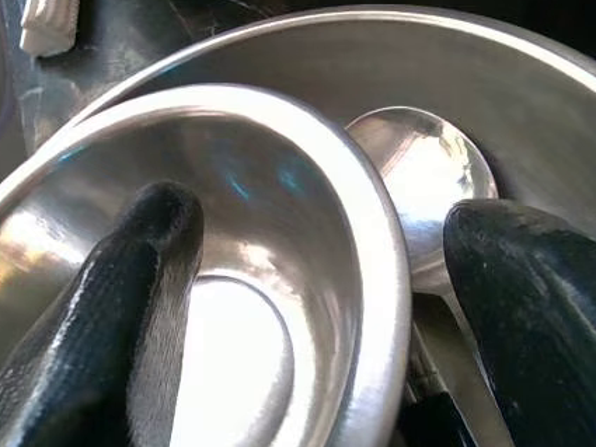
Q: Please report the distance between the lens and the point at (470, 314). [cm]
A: 9.4
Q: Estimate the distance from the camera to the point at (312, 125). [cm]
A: 11.5
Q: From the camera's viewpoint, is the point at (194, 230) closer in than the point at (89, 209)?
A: yes
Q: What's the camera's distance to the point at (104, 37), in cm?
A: 26.9
